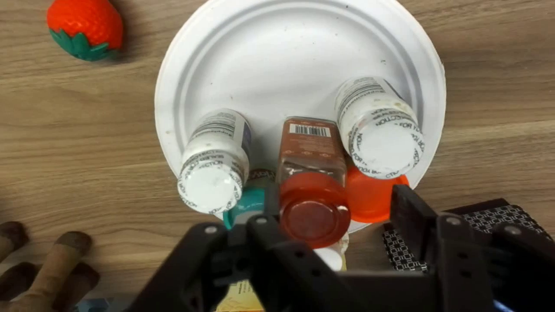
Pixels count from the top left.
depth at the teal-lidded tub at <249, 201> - 22 cm
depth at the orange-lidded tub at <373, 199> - 23 cm
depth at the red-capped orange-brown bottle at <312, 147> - 20 cm
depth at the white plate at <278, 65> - 24 cm
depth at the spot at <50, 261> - 30 cm
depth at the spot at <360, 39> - 22 cm
